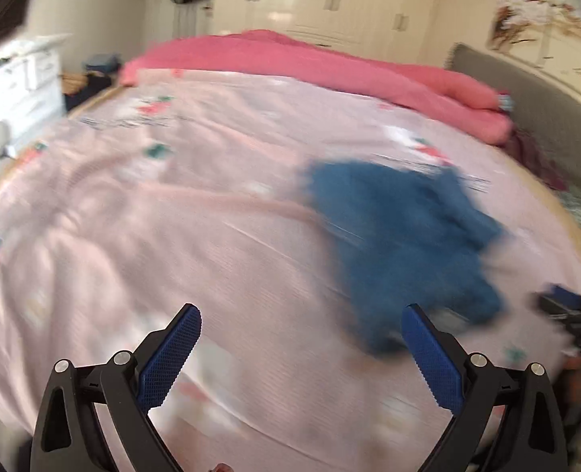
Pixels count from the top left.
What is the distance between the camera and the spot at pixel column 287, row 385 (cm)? 12.6 cm.
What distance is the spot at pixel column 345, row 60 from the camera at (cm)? 58.8 cm.
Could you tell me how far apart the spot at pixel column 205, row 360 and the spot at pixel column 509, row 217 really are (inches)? 18.8 in.
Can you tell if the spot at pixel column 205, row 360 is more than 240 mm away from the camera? No.
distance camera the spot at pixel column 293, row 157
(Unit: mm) 306 mm.
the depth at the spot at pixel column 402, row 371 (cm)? 13.8 cm.
